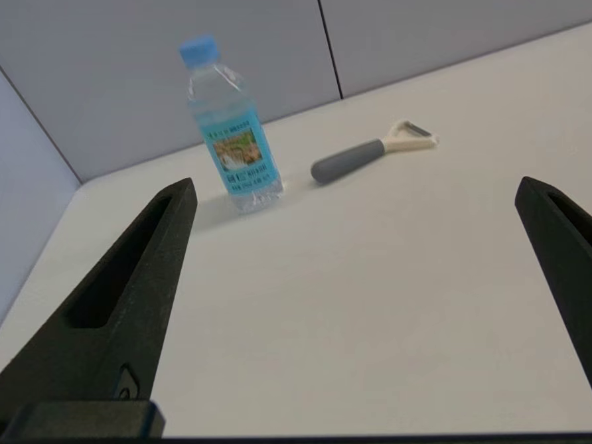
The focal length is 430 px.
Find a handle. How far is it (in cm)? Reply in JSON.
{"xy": [339, 164], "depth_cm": 45.9}
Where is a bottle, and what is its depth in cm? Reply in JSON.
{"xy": [221, 104], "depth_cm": 38.7}
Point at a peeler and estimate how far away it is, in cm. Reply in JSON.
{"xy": [407, 137], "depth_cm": 49.6}
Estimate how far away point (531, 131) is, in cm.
44.9
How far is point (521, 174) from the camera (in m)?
0.397
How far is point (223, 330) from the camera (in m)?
0.338
